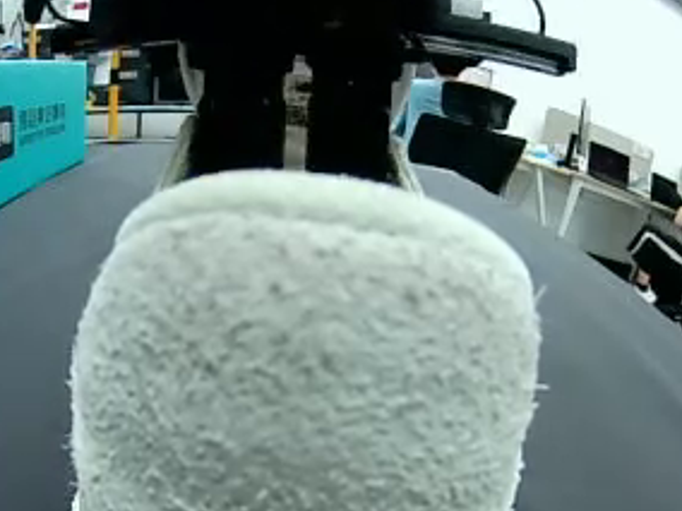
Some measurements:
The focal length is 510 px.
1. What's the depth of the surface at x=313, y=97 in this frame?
The depth is 12.7 cm.
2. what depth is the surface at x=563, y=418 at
Looks like 23.0 cm.
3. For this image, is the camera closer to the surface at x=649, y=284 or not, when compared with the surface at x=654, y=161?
yes
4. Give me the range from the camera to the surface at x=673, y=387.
It's 29.6 cm away.
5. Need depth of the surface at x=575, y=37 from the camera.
Roughly 318.7 cm.
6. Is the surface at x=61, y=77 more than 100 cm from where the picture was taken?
no
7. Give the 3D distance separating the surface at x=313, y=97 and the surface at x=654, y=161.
Straight line: 433.4 cm.
